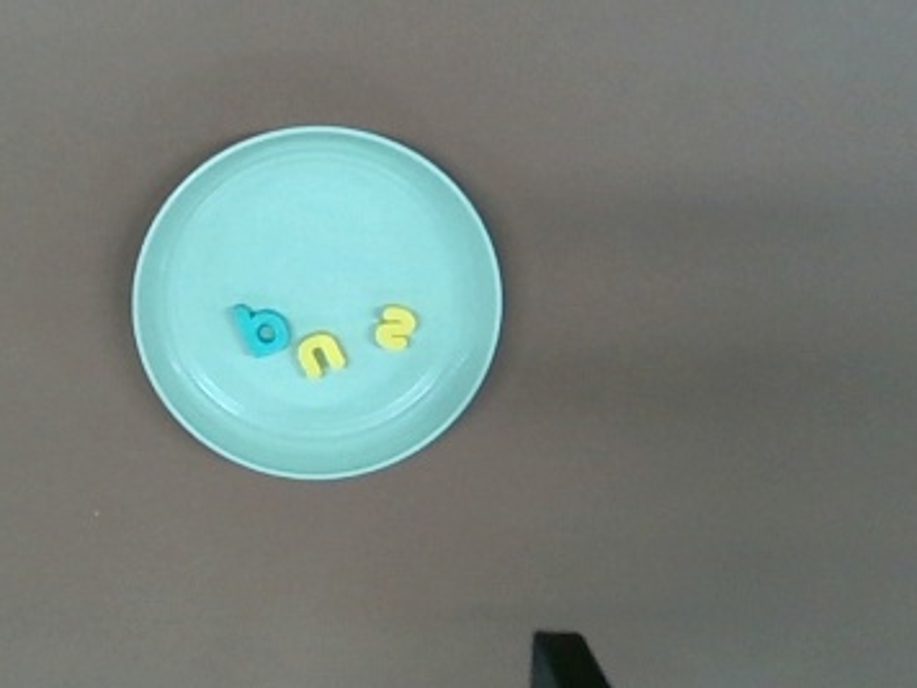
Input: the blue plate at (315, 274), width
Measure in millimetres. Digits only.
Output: 197
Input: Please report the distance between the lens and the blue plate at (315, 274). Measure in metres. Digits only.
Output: 0.553
